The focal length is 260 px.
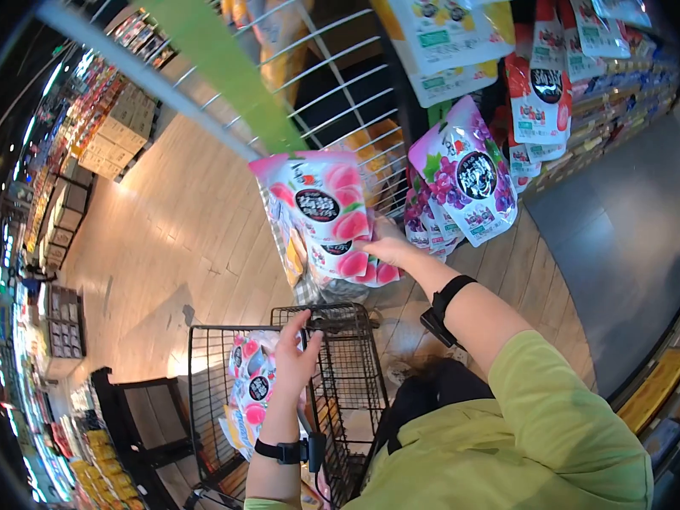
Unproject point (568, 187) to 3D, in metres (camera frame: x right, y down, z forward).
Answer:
(1.418, -0.432, 1.126)

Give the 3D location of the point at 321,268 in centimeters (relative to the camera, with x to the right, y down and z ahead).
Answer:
(-3.8, 2.7, 53.5)

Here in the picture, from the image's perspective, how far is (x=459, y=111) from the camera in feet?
0.892

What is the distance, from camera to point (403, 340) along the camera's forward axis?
4.464ft

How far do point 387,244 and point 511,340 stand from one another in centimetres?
24.2

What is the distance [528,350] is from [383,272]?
41.4 cm

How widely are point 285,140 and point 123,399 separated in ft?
6.911

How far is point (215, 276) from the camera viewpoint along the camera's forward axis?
1.897m

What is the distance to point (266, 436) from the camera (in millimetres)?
314

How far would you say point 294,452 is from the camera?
312 mm

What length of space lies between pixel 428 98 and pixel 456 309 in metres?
0.256

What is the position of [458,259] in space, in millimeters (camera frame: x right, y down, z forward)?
(647, 23, 1325)

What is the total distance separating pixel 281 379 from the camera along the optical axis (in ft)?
1.184

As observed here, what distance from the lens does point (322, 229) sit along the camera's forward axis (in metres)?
0.401

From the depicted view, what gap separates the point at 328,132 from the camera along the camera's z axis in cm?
31.7

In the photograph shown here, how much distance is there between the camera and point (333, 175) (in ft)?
0.989
